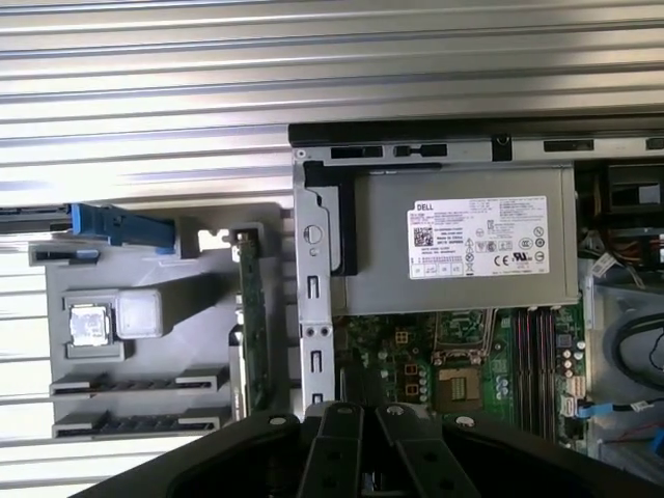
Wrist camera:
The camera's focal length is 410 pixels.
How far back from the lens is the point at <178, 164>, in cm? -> 37.6
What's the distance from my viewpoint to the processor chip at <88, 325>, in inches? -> 14.1
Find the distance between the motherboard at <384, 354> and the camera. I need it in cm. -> 36.2
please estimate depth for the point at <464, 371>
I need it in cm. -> 36.7
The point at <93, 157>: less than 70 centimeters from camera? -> yes
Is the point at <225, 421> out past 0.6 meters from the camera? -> no
